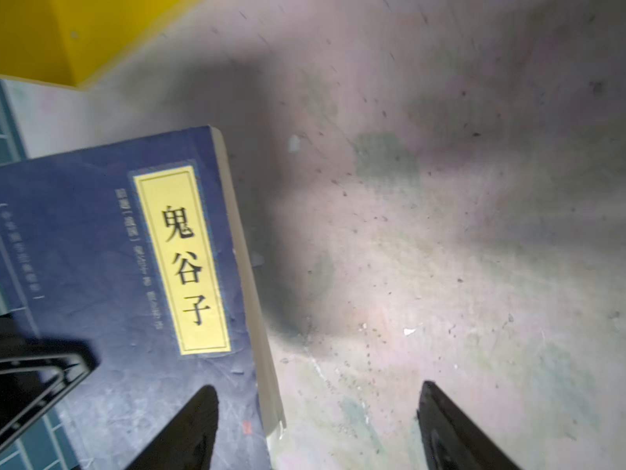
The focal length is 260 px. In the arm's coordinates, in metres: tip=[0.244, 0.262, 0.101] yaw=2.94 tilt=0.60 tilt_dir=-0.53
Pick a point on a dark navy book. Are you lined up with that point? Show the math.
Dark navy book: at (105, 226)
Going straight down, the gripper lands at: (389, 292)
Offset right in the image ≈ -0.115 m
Offset up in the image ≈ 0.046 m
Image right, in the arm's axes = (cos(yaw), sin(yaw)) = (cos(2.94), sin(2.94)) = (-0.980, 0.200)
Image up, in the arm's axes = (-sin(yaw), cos(yaw)) = (-0.200, -0.980)
Move = offset right × image right + offset up × image up = -0.115 × (-0.980, 0.200) + 0.046 × (-0.200, -0.980) = (0.104, -0.068) m
Goal = tip + move = (0.244, 0.262) + (0.104, -0.068) = (0.348, 0.194) m
Distance to move = √(0.104² + (-0.068)²) = 0.124 m
Lined up (within 0.02 m)? 0.124 ≥ 0.02, so no
